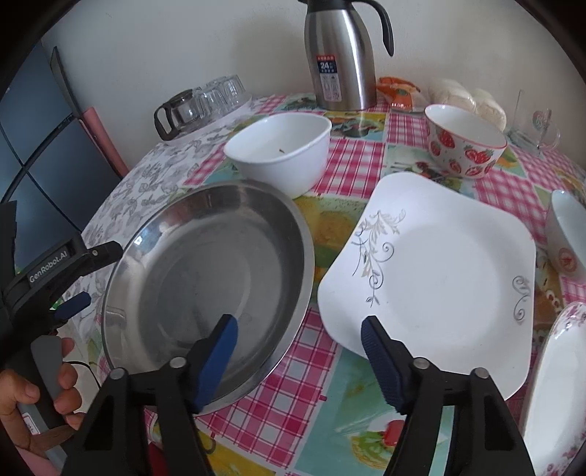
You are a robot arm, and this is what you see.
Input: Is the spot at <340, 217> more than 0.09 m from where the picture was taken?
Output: Yes
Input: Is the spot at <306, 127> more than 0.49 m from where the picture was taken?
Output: No
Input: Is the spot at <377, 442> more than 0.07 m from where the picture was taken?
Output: Yes
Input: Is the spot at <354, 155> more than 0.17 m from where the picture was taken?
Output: Yes
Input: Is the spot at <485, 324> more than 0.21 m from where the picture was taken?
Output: No
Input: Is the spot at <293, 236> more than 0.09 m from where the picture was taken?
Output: Yes
